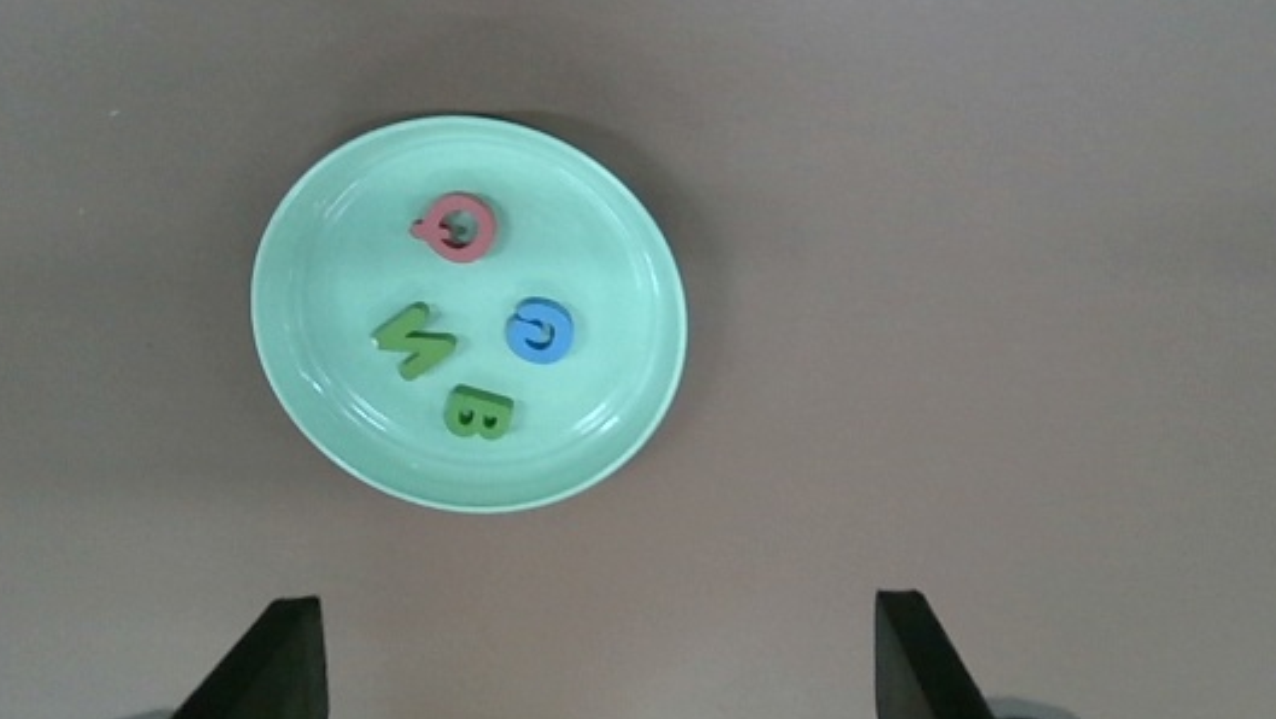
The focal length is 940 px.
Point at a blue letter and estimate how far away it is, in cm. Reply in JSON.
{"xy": [539, 331], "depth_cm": 44.5}
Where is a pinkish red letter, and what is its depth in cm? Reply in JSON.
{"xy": [457, 225], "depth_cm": 43.2}
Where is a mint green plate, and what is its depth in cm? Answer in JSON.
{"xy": [319, 372], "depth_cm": 44.9}
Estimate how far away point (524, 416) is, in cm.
46.8
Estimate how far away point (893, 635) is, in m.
0.133
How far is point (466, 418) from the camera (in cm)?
46.6
